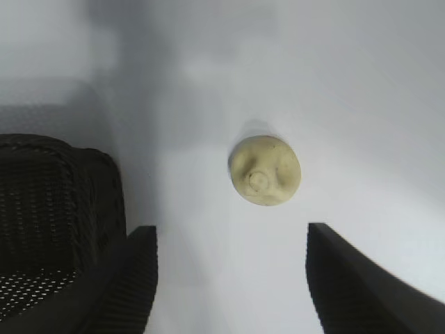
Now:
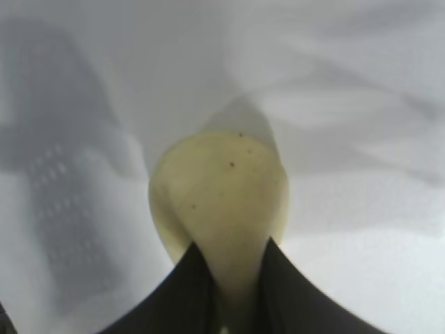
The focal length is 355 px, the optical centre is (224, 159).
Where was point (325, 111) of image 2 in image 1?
[310, 136]
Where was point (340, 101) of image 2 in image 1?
[315, 133]
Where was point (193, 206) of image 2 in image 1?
[261, 156]
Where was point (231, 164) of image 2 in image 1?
[275, 146]
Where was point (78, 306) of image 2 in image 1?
[173, 226]
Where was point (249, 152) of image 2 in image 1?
[281, 144]
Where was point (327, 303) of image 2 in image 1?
on the gripper
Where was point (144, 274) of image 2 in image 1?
[215, 207]
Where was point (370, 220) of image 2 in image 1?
[323, 183]
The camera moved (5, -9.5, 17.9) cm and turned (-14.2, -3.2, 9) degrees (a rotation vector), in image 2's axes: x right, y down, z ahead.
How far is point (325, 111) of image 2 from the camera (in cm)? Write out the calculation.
Same point in image 1: (310, 136)
Lens distortion: small
Without the rotation = (310, 136) rotated by (14.2, 3.2, -9) degrees = (324, 27)
Disparity in y = 27 − 111 = -84 px
Pixels from centre = 27 − 159 = -132 px
Depth = (focal length × move down − pixels from centre × move ahead) ÷ disparity = (355 × (-9.5) − (-132) × 17.9) ÷ (-84) = (-3372.5 − (-2362.8)) ÷ (-84) = -1009.7 ÷ (-84) = 12.0 cm
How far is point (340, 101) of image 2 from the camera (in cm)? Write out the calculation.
Same point in image 1: (315, 133)
Lens distortion: small
Without the rotation = (315, 133) rotated by (14.2, 3.2, -9) degrees = (329, 23)
Disparity in y = 23 − 101 = -78 px
Pixels from centre = 23 − 159 = -136 px
Depth = (focal length × move down − pixels from centre × move ahead) ÷ disparity = (355 × (-9.5) − (-136) × 17.9) ÷ (-78) = (-3372.5 − (-2434.4)) ÷ (-78) = -938.1 ÷ (-78) = 12.0 cm
